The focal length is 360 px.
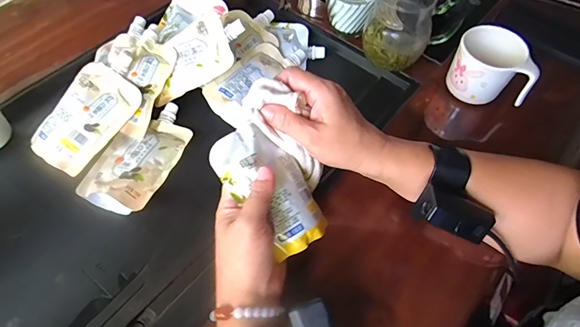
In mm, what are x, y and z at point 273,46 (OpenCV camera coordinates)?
(-24, -168, 519)

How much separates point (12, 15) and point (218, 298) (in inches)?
22.43

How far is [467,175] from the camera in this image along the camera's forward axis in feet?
1.119

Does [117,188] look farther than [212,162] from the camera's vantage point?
Yes

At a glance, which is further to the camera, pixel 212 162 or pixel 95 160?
pixel 95 160

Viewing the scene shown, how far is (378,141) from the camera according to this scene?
1.116 ft

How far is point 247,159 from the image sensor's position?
0.336 metres

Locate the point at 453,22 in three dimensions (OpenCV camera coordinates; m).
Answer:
(0.245, -0.211, 0.541)

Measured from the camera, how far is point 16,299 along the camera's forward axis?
1.183 ft

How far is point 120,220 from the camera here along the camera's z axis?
0.398 m

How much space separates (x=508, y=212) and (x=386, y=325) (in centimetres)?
15.4

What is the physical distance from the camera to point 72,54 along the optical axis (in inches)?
20.29

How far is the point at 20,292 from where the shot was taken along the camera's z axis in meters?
0.364

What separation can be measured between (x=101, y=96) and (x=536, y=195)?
1.556ft

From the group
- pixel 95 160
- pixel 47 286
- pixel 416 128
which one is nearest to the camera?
pixel 47 286

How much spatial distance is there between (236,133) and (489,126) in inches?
14.17

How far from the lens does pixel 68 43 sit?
526 mm

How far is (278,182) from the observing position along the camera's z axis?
34.3cm

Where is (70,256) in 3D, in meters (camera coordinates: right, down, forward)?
(-0.234, 0.099, 0.384)

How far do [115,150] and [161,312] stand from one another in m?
0.200

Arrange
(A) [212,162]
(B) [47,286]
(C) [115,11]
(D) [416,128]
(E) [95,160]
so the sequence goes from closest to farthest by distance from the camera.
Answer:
(A) [212,162], (B) [47,286], (E) [95,160], (D) [416,128], (C) [115,11]

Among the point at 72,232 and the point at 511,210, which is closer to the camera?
the point at 511,210

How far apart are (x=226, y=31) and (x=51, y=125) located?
233 mm
